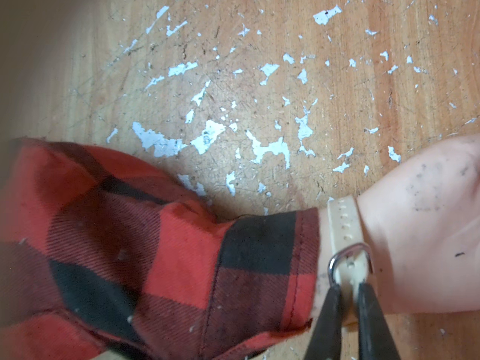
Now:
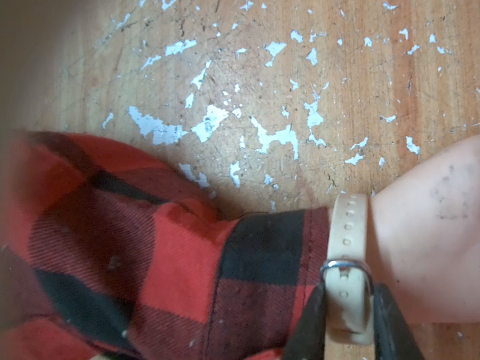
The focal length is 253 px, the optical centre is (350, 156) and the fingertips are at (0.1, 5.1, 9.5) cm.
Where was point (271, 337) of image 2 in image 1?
[265, 324]
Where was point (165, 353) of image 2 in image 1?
[167, 338]
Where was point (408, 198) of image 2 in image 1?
[388, 194]
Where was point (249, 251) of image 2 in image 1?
[246, 243]
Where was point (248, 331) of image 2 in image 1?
[243, 317]
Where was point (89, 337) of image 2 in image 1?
[94, 327]
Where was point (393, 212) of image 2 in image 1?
[375, 207]
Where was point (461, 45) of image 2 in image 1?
[434, 65]
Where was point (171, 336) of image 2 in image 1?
[172, 322]
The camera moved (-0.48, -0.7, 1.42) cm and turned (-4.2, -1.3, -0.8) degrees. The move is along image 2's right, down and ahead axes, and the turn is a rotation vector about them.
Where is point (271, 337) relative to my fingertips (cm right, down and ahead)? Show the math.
Match in image 1: (265, 324)
Lens distortion: small
Corrected for the turn = (265, 324) rotated by (4.2, 1.3, 0.8) degrees = (273, 296)
Shift in y = 296 - 337 = -41 px
Pixels from centre = 296 - 156 = 140 px
Depth = (focal length * move down - pixels from centre * move ahead) / shift = (253 * (-0.7) - 140 * 1.42) / (-41) = (-177.1 - 198.8) / (-41) = -375.9 / (-41) = 9.2 cm
Right of the camera ~ -2.9 cm
Down from the camera ~ 6.1 cm
From the fingertips = (right, down, depth) - fingertips = (-2.9, 6.1, 9.2) - (0.1, 5.1, 9.5) = (-3.0, 1.0, -0.3) cm
Between the fingers? maybe
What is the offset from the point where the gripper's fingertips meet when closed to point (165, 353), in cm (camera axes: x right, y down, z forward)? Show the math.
Match in image 1: (167, 338)
Lens distortion: small
Corrected for the turn = (167, 338) rotated by (4.2, 1.3, 0.8) degrees = (182, 306)
Shift in y = 306 - 353 = -47 px
Pixels from centre = 306 - 156 = 150 px
Depth = (focal length * move down - pixels from centre * move ahead) / shift = (253 * (-0.7) - 150 * 1.42) / (-47) = (-177.1 - 213) / (-47) = -390.1 / (-47) = 8.3 cm
Right of the camera ~ -6.1 cm
Down from the camera ~ 6.1 cm
From the fingertips = (right, down, depth) - fingertips = (-6.1, 6.1, 8.3) - (0.1, 5.1, 9.5) = (-6.2, 1.0, -1.2) cm
Between the fingers? no
